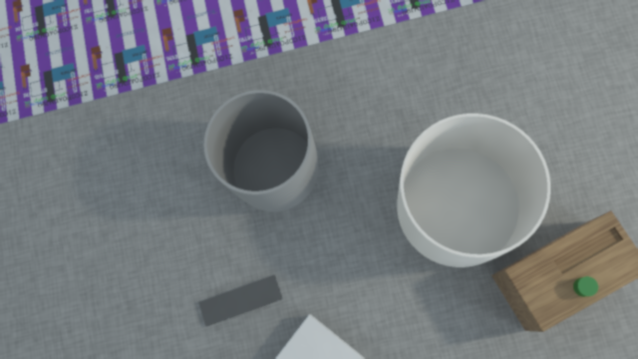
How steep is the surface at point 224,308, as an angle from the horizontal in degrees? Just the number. 0
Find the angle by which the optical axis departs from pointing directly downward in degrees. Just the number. 14
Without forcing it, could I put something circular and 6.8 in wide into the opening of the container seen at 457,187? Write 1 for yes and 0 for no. 0
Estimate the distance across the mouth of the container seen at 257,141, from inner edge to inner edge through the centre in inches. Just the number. 3.5
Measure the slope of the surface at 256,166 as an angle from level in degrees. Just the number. 0
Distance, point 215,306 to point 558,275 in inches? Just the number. 12.3
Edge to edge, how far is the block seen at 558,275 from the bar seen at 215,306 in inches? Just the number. 7.8
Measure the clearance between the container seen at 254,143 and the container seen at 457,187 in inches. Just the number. 3.1
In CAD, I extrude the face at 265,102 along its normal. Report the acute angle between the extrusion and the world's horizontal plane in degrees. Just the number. 0
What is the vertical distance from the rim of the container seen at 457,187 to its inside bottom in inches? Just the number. 3.8
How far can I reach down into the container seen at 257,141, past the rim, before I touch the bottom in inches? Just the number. 3.7
